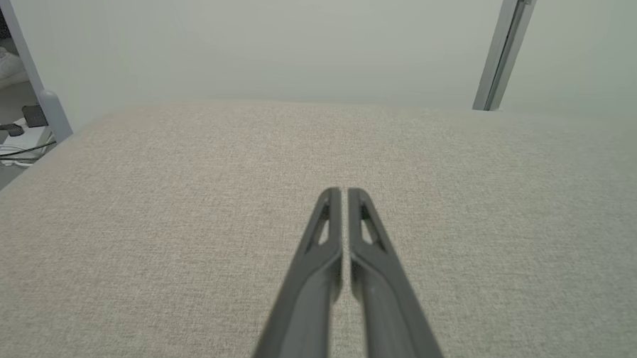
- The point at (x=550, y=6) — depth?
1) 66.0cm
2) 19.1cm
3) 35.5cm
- 1
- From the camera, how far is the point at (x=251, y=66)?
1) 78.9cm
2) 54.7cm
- 1
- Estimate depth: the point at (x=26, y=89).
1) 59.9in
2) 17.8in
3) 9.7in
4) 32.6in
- 1
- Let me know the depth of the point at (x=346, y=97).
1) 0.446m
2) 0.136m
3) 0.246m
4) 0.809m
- 4
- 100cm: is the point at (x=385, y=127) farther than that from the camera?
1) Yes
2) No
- 2
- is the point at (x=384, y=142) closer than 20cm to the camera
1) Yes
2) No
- 2
